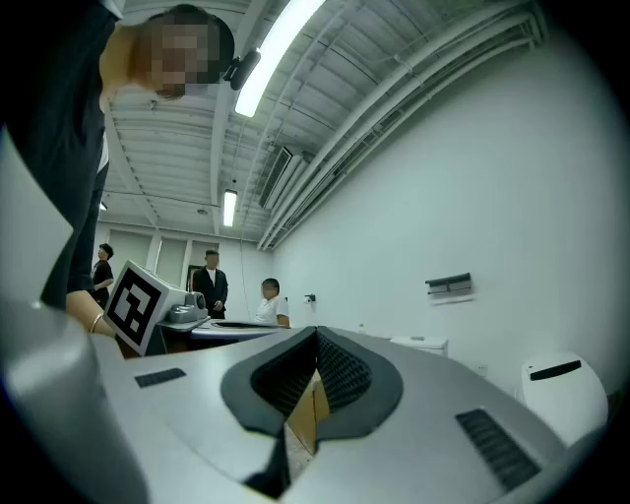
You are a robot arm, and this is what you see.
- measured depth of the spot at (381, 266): 1.29 m
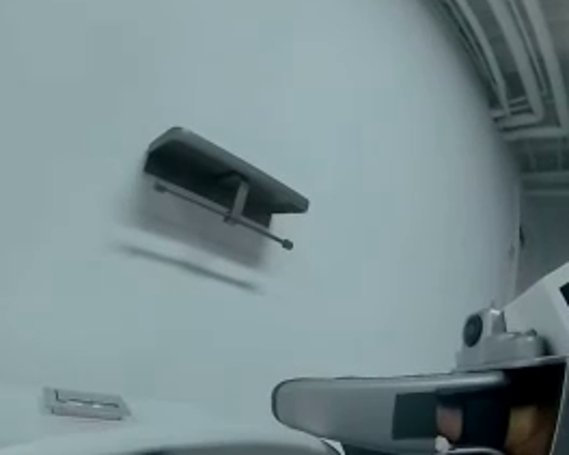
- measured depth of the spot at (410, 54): 1.31 m
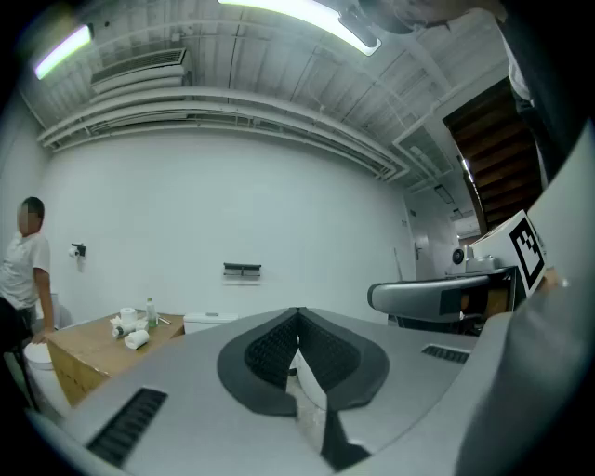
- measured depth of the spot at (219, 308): 0.97 m
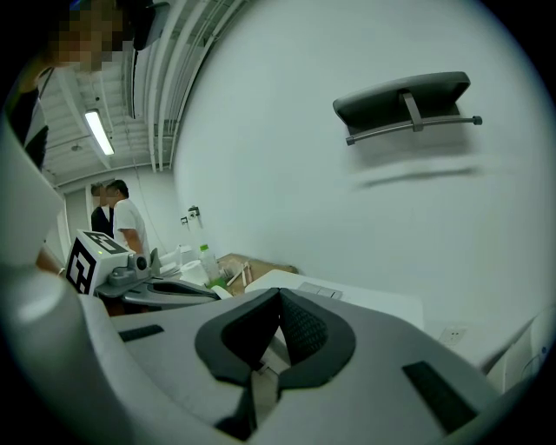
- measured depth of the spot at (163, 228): 2.58 m
